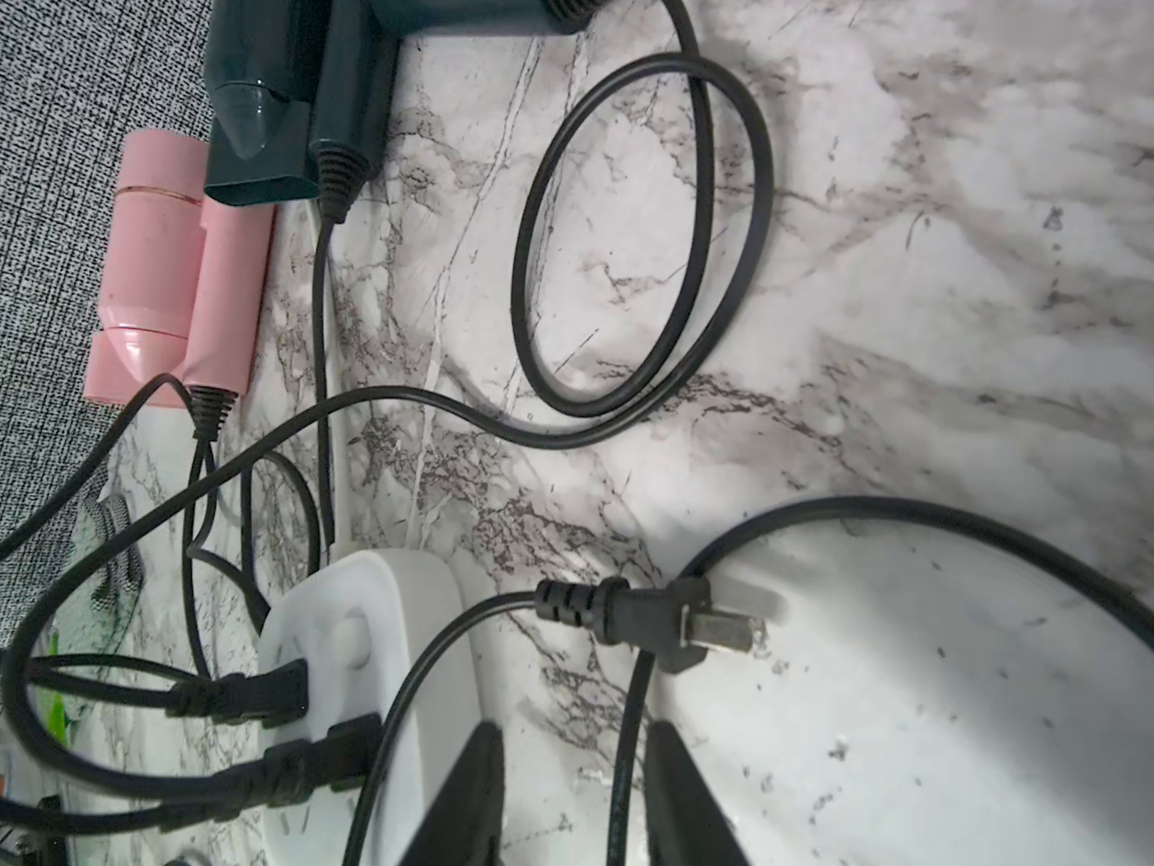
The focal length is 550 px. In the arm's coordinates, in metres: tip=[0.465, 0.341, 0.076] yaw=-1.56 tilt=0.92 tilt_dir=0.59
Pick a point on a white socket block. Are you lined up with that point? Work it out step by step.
White socket block: at (366, 612)
Going straight down, the gripper lands at: (715, 710)
Error right in the image ≈ -0.109 m
Error up in the image ≈ 0.021 m
Image right, in the arm's axes = (cos(yaw), sin(yaw)) = (cos(-1.56), sin(-1.56)) = (0.011, -1.000)
Image up, in the arm's axes = (-sin(yaw), cos(yaw)) = (1.000, 0.011)
Move = error right × image right + error up × image up = -0.109 × (0.011, -1.000) + 0.021 × (1.000, 0.011) = (0.020, 0.109) m
Target = tip + move = (0.465, 0.341) + (0.020, 0.109) = (0.485, 0.450) m
Distance to move = √(0.020² + 0.109²) = 0.111 m
Lined up (within 0.02 m)? 0.111 ≥ 0.02, so no
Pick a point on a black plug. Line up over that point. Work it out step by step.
Black plug: at (268, 698)
Going straight down, the gripper lands at: (715, 710)
Error right in the image ≈ -0.145 m
Error up in the image ≈ -0.005 m (measured parallel to the ground, though from here the point appears above the landing spot)
Image right, in the arm's axes = (cos(yaw), sin(yaw)) = (cos(-1.56), sin(-1.56)) = (0.011, -1.000)
Image up, in the arm's axes = (-sin(yaw), cos(yaw)) = (1.000, 0.011)
Move = error right × image right + error up × image up = -0.145 × (0.011, -1.000) + (-0.005) × (1.000, 0.011) = (-0.007, 0.145) m
Target = tip + move = (0.465, 0.341) + (-0.007, 0.145) = (0.458, 0.486) m
Distance to move = √((-0.007)² + 0.145²) = 0.145 m
Lined up before the move (within 0.02 m)? 0.145 ≥ 0.02, so no
